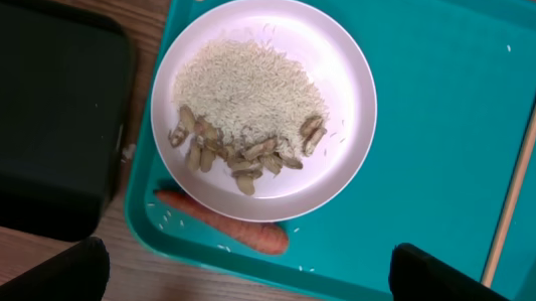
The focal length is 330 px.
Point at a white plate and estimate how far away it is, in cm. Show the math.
Pixel: (282, 20)
Edges: (151, 109), (376, 109)
Apparent size = 376 − 151 = 225 px
Physical size ≈ 19.0 cm
Depth = focal length × physical size / apparent size = 330 × 19.0 / 225 = 27.9 cm
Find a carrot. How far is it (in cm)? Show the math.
Pixel: (261, 236)
Edges: (168, 205), (288, 245)
Apparent size = √((288 − 168)² + (245 − 205)²) = 126 px
Physical size ≈ 11.4 cm
Depth = focal length × physical size / apparent size = 330 × 11.4 / 126 = 29.9 cm
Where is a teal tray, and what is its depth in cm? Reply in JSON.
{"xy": [454, 38], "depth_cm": 27.8}
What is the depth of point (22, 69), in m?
0.279
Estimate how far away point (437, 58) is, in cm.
28.1
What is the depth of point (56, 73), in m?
0.281
